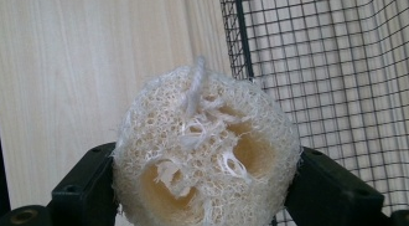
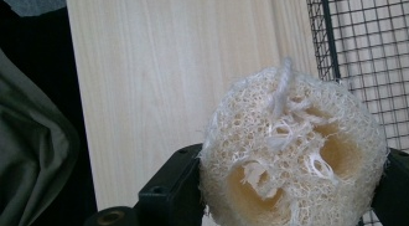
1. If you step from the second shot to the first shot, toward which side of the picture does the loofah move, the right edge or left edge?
left edge
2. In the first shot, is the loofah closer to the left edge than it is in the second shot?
yes
